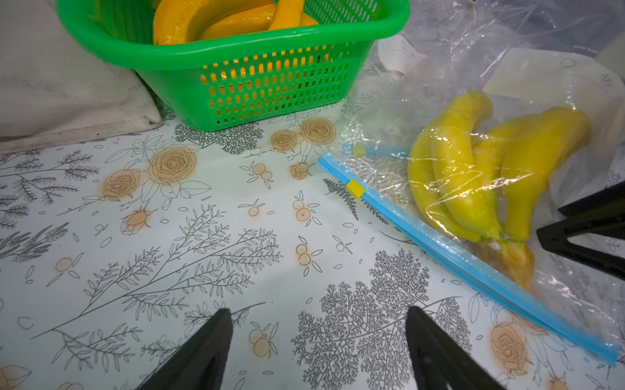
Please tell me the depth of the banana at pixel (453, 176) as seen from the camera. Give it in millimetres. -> Maybe 173 mm.
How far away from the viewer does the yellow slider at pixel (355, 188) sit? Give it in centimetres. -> 19 cm from the camera.
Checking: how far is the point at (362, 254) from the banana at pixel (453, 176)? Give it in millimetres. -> It comes to 93 mm.
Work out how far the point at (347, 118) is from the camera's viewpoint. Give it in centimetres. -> It's 26 cm away.
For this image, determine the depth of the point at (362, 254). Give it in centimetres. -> Close to 18 cm.
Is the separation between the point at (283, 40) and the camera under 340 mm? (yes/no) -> Yes.
